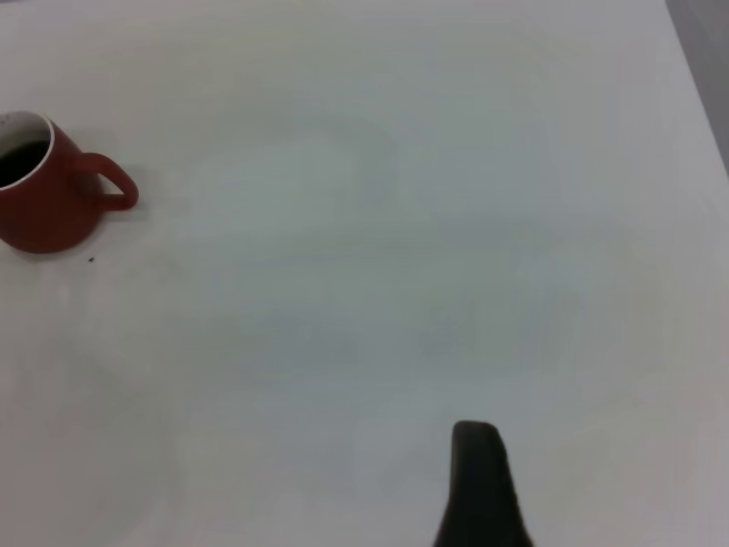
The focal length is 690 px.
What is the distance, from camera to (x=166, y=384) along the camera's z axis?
514 mm

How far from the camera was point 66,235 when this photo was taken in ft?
1.855

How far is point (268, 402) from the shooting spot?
0.502m

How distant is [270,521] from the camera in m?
0.461

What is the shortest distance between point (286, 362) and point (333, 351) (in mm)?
36

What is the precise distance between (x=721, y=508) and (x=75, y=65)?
66.8 cm

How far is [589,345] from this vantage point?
50.8cm

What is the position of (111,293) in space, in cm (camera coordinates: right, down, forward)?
(-19.7, 1.1, 55.6)

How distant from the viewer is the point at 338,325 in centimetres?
52.9

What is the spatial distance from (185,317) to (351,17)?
0.355 metres

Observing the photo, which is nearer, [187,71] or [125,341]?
[125,341]

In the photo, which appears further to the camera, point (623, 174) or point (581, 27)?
point (581, 27)

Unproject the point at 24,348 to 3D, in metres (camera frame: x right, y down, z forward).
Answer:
(-0.256, 0.053, 0.536)

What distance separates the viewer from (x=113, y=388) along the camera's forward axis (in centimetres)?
51.5

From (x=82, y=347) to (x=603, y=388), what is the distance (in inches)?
15.22

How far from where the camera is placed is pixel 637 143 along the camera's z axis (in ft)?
1.960

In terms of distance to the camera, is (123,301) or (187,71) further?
(187,71)
